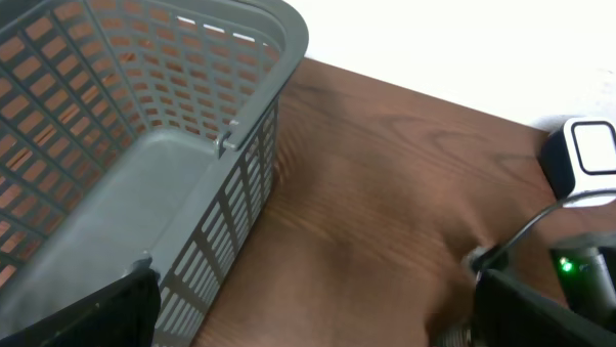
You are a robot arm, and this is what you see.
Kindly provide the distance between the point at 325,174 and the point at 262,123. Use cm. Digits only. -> 27.6
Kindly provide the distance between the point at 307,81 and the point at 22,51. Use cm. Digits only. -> 43.3
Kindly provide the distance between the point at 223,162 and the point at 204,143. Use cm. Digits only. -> 34.1
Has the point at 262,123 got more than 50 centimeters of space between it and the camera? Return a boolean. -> False
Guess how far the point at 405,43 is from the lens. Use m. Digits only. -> 0.583
